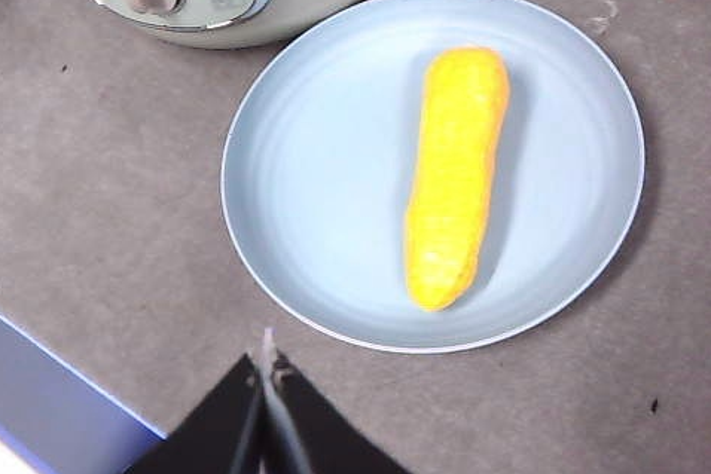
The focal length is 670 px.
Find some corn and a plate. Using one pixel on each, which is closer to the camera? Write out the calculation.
Corn: pixel (455, 177), depth ≈ 30.3 cm
Plate: pixel (298, 167), depth ≈ 36.1 cm
Depths: 30.3 < 36.1
Closer: corn
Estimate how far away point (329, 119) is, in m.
0.368
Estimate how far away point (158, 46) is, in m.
0.435
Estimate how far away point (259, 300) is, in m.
0.346
